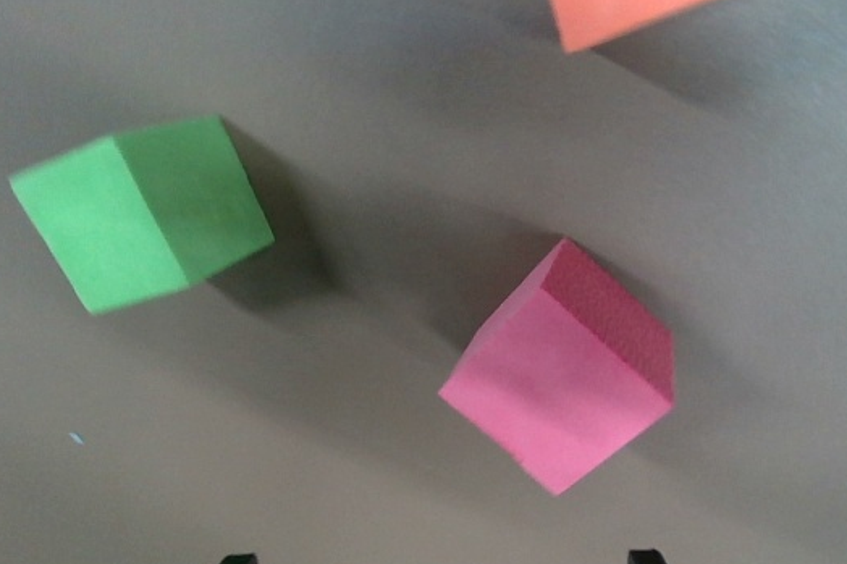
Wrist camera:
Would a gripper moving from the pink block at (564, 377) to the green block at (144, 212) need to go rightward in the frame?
No.
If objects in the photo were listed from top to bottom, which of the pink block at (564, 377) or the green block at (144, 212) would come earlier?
The green block.
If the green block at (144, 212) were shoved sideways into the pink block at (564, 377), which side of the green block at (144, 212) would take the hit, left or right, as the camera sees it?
Right.
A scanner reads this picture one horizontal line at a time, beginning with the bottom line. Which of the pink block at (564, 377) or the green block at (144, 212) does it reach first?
The pink block.
